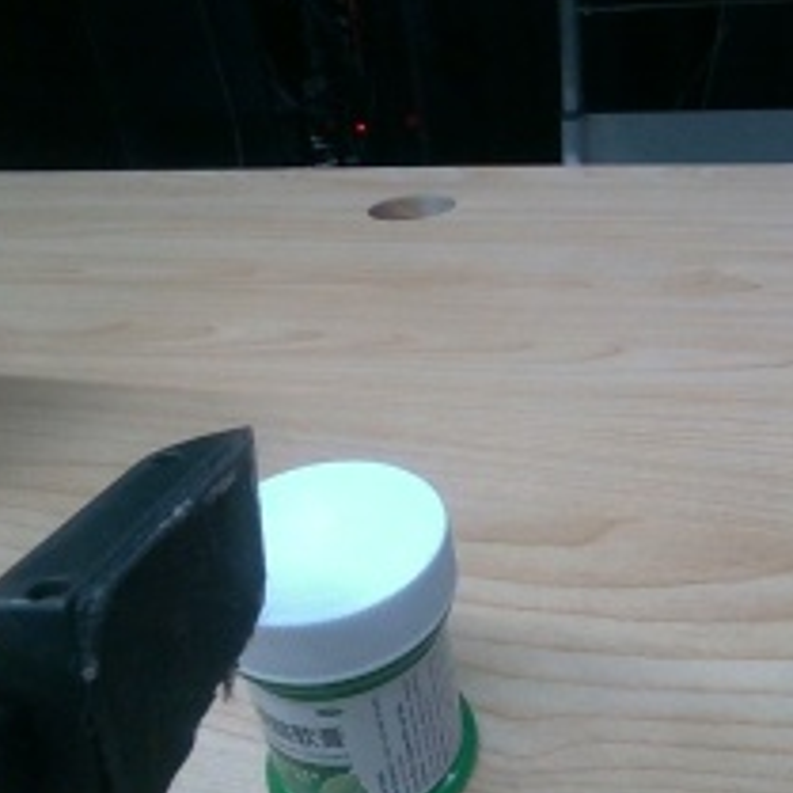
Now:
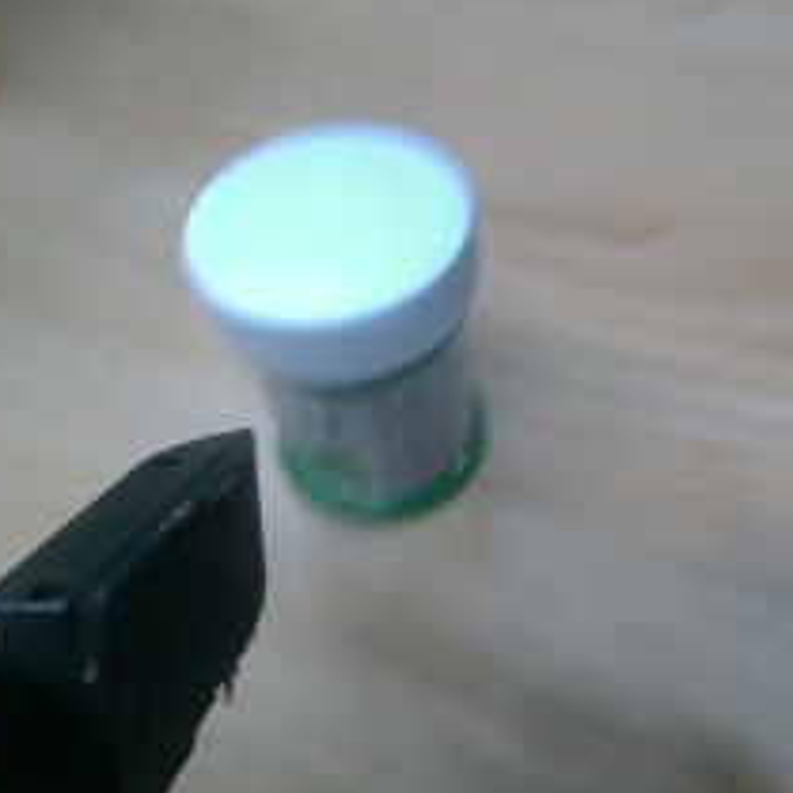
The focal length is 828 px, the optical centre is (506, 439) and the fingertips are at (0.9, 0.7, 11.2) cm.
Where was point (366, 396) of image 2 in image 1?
[362, 696]
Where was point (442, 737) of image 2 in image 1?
out of view
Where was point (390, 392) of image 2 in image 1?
[385, 687]
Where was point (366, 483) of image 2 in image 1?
out of view
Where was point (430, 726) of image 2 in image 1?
out of view
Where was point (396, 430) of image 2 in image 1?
[390, 731]
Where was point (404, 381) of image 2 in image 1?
[396, 675]
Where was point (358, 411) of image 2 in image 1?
[354, 714]
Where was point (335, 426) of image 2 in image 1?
[332, 734]
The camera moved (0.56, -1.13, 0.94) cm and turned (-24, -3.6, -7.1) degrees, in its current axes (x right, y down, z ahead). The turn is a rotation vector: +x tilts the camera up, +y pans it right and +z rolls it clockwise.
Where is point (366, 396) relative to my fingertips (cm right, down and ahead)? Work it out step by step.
In image 1: (362, 696)
Lens distortion: small
With the camera's turn undone = (362, 696) rotated by (24, 3.6, 7.1) degrees = (412, 325)
Parallax in y = 325 - 396 = -71 px
Pixels from centre = 325 - 439 = -114 px
Depth = (focal length · move down - pixels from centre · move ahead) / parallax = (828 · (-1.13) - (-114) · 0.94) / (-71) = (-935.64 - (-107.16)) / (-71) = -828.48 / (-71) = 11.7 cm
Right of the camera = (x - centre x) · depth / focal length = (366 - 506) · 11.7 / 828 = -2.0 cm
Down from the camera = (y - centre y) · depth / focal length = (396 - 439) · 11.7 / 828 = -0.6 cm
From the fingertips = (right, down, depth) - fingertips = (-2.0, -0.6, 11.7) - (0.9, 0.7, 11.2) = (-2.9, -1.3, 0.5) cm
Would the fingertips close on that exact spot? maybe
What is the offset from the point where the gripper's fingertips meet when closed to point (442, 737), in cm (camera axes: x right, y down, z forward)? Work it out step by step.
In image 1: out of view, so can't triangulate
Estimated depth ≈ 12.6 cm
Right of the camera = (x - centre x) · depth / focal length = (442 - 506) · 12.6 / 828 = -1.0 cm
Down from the camera = (y - centre y) · depth / focal length = (737 - 439) · 12.6 / 828 = 4.5 cm
From the fingertips = (right, down, depth) - fingertips = (-1.0, 4.5, 12.6) - (0.9, 0.7, 11.2) = (-1.9, 3.8, 1.4) cm
Would the fingertips close on that exact spot? no
